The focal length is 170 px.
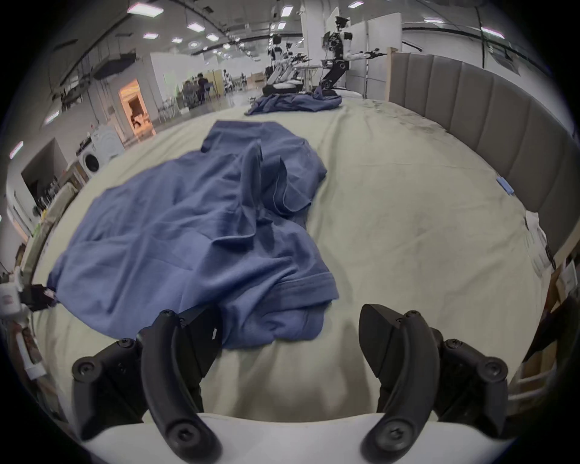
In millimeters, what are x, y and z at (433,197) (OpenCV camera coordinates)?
(205, -50, 187)

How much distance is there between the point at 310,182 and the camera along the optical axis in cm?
18.9

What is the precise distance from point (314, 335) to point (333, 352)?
0.02m

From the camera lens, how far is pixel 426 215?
0.17 metres

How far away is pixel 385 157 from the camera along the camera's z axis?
256 mm

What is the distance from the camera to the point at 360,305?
117mm

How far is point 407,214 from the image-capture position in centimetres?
17.1

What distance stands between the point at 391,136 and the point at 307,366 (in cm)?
46.2

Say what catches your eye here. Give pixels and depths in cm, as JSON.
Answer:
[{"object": "shirt", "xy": [176, 239], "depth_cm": 15.8}, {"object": "sheet", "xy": [408, 219], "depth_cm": 16.6}]

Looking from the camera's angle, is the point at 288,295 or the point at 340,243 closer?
the point at 288,295

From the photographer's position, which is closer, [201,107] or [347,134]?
[347,134]

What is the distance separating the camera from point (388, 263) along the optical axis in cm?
13.7

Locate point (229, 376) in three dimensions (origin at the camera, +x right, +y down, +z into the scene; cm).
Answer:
(-4.3, 10.1, 8.8)

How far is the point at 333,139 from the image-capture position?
303mm

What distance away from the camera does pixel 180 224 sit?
0.17 metres

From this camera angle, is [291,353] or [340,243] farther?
[340,243]

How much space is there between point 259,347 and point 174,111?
23.389 feet

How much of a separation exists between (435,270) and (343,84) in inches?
180.84
